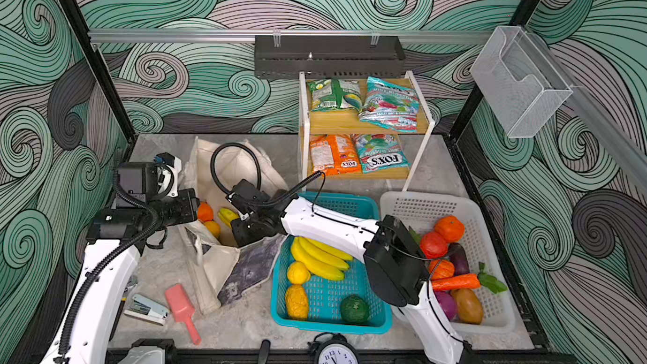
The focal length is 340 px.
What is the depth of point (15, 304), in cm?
73.8
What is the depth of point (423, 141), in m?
0.805
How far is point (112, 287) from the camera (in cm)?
45.7
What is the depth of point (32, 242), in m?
0.789
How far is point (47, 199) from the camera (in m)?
0.841
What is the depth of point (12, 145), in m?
0.727
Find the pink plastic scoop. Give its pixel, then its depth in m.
(182, 306), 0.830 m
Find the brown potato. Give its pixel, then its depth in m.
(469, 308), 0.797 m
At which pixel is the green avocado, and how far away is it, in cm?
(354, 310), 79.1 cm
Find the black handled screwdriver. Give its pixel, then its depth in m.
(266, 344), 0.780 m
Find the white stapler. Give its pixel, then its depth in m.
(148, 311), 0.818 m
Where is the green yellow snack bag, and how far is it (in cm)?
(331, 93), 79.8 cm
